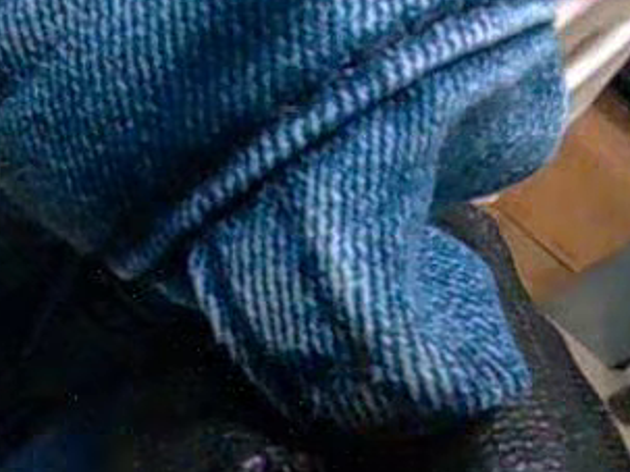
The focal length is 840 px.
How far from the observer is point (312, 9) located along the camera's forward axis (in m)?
0.07

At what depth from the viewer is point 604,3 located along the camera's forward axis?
0.57 m

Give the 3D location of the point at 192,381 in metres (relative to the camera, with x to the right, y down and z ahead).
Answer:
(-0.010, 0.012, 0.070)

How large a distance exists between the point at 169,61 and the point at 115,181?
0.01 m

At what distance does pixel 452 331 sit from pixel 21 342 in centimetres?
5.6

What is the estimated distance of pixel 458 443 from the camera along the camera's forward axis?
2.45 inches

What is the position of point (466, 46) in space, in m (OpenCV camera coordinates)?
(0.011, -0.014, 0.063)

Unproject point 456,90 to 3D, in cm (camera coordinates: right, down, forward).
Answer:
(1.0, -1.1, 6.2)

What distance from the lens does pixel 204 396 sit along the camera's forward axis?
0.218 ft

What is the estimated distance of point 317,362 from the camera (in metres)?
0.06

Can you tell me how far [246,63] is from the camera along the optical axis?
0.06m

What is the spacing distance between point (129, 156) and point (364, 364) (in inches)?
0.93

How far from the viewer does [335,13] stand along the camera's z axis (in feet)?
0.21

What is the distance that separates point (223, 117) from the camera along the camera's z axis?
0.06 m

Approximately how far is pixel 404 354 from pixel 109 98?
3.0 centimetres

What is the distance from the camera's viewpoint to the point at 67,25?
0.07 metres

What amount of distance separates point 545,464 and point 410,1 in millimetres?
35
